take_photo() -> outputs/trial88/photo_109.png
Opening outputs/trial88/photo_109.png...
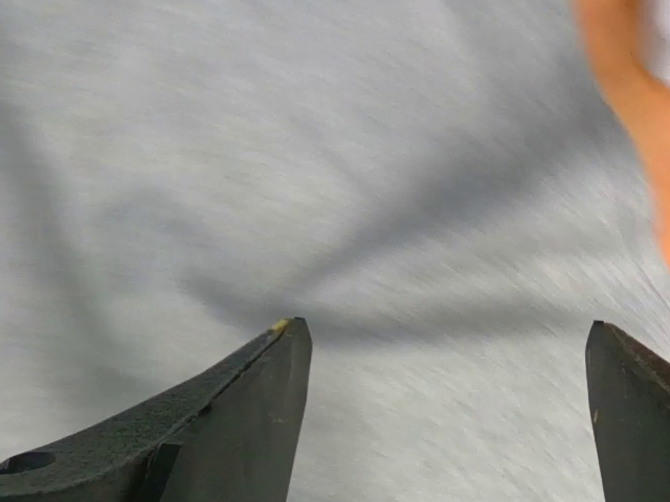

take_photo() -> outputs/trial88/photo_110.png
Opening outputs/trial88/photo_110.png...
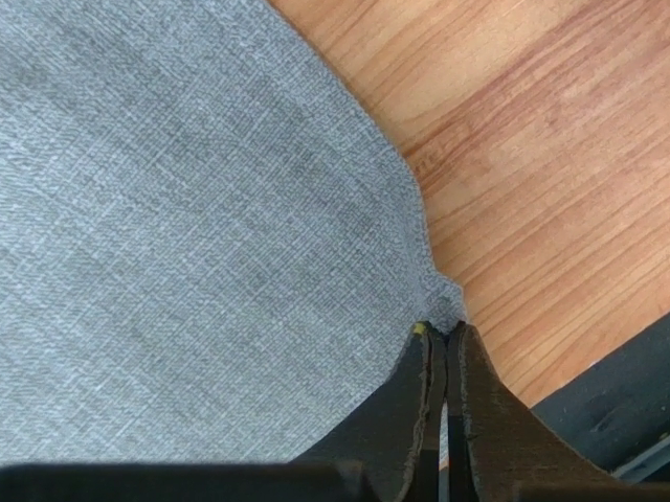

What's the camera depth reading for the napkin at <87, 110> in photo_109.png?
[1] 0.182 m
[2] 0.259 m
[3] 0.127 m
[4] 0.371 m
[2] 0.259 m
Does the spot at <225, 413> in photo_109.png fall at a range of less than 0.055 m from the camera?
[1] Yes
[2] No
[2] No
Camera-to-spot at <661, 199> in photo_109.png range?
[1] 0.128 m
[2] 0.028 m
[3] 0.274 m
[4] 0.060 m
[3] 0.274 m
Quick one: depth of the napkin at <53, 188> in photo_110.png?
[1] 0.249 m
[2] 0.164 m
[2] 0.164 m
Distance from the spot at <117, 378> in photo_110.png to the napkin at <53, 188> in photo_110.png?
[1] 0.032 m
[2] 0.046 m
[2] 0.046 m
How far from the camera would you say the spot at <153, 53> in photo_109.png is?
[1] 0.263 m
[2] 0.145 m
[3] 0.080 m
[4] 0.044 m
[1] 0.263 m
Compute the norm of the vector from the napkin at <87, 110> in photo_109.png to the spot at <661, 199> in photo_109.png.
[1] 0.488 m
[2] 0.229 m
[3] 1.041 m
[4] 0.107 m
[2] 0.229 m
